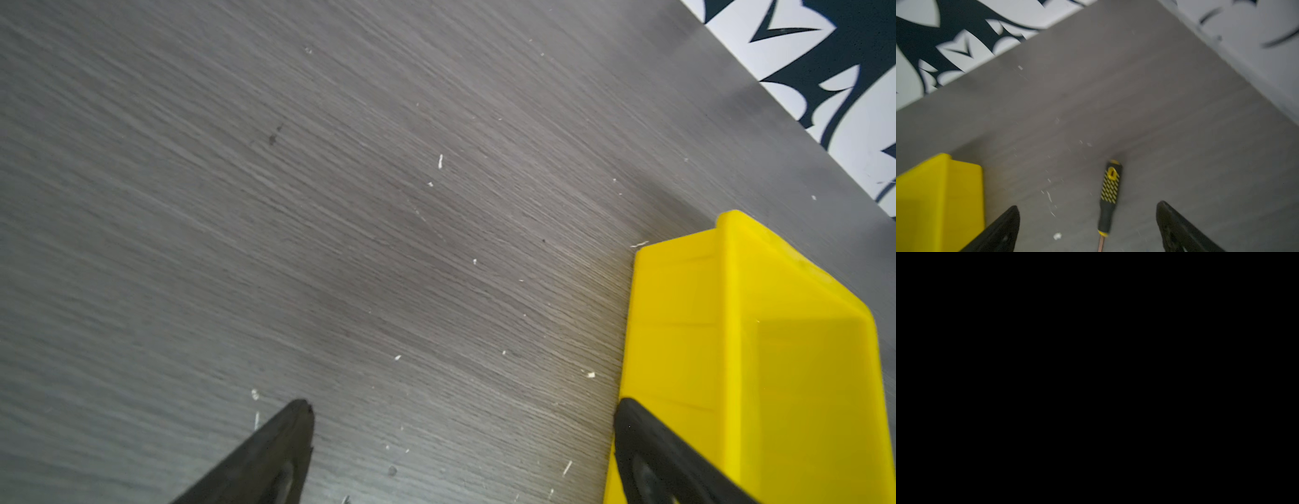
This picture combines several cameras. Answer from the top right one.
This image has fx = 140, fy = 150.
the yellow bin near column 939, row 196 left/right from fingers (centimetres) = left 22.5
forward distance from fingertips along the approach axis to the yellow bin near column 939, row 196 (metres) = 0.083
